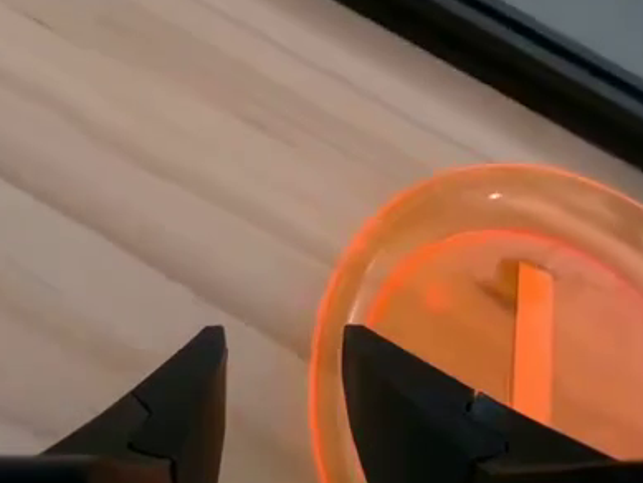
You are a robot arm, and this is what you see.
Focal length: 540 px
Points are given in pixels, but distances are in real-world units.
Distance from the spot at pixel (73,81) to the spot at pixel (285,402)?
5.0 inches or so.
Distance of the spot at pixel (536,70) from the lens?
I'd estimate 8.8 inches.
Looking at this photo, what's the depth of the spot at pixel (147,123)?
About 6.9 inches.
I wonder if the spot at pixel (306,248) is further away from the camera than the spot at pixel (463,38). (Y/N)
N
Kindly provide the distance between the spot at pixel (42,229) and the spot at pixel (463,38).
Around 6.9 inches.
What's the length of the vector from the spot at pixel (306,248) to the spot at pixel (147,123)?
Roughly 2.7 inches.
Along the viewing direction, how far away is the spot at pixel (42,229)?
It's 5.9 inches away.
